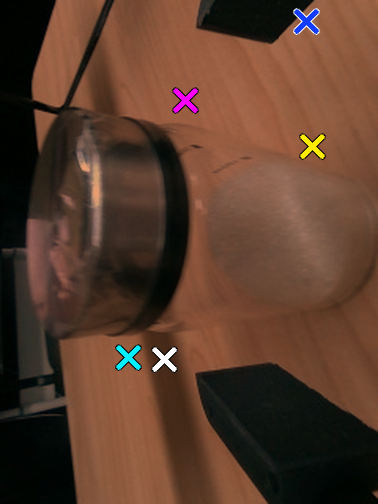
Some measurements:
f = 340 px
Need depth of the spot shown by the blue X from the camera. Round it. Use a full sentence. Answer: From the viewpoint of this photo, the spot shown by the blue X is 0.10 m away.
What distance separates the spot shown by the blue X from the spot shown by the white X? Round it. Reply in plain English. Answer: Straight-line distance, the spot shown by the blue X to the spot shown by the white X: 0.14 m.
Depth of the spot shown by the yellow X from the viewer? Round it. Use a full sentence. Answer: Along the camera's viewing axis, the spot shown by the yellow X is 0.10 m out.
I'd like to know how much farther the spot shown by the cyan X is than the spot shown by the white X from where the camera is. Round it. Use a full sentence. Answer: The spot shown by the cyan X is more remote from the camera than the spot shown by the white X by 0.03 m.
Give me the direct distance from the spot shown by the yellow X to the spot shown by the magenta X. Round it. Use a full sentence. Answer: The distance separating the spot shown by the yellow X and the spot shown by the magenta X is roughly 0.07 m.
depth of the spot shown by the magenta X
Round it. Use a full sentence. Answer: The spot shown by the magenta X is at a depth of 0.15 m.
